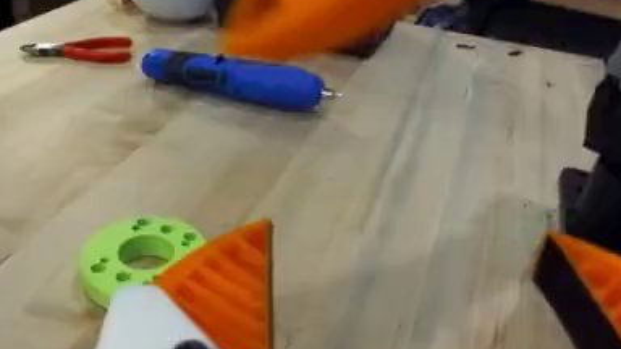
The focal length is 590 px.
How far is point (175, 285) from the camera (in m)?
0.162
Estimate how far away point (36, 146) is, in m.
0.548
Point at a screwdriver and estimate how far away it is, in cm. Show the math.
Position in the image: (266, 84)
Endpoints: (141, 63), (337, 96)
Size in the image = √((337 − 141)² + (96 − 63)²) = 199 px
Actual size ≈ 22.6 cm
Depth = focal length × actual size / size in the image = 590 × 22.6 / 199 = 67.0 cm
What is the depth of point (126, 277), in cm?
38.7
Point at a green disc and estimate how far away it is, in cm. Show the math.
Position in the image: (136, 248)
Endpoints: (81, 281), (183, 222)
Size in the image = √((183 − 81)² + (281 − 222)²) = 118 px
Actual size ≈ 8.5 cm
Depth = focal length × actual size / size in the image = 590 × 8.5 / 118 = 42.5 cm
